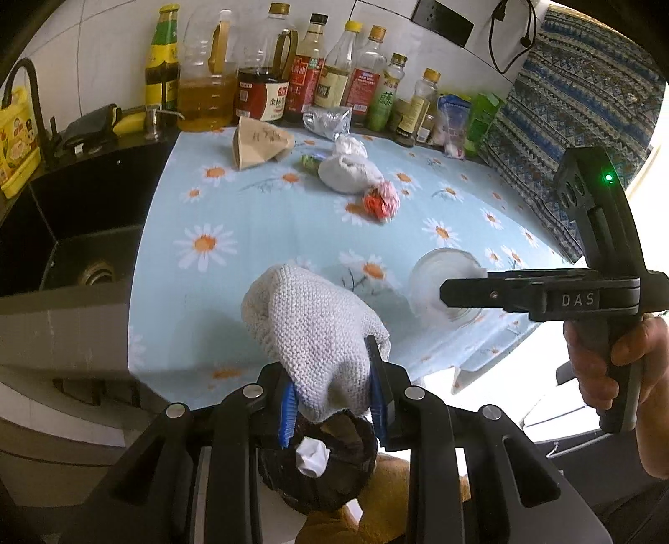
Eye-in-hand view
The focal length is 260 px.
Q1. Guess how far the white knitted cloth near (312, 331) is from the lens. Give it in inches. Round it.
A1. I'd say 4 in.

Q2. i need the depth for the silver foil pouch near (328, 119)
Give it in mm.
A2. 402 mm or so.

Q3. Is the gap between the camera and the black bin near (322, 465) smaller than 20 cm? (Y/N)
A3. N

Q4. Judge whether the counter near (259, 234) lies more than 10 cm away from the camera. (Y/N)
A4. Y

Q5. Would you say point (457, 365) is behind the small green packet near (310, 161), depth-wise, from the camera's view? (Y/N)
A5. Y

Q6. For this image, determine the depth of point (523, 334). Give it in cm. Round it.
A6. I'd say 62 cm.

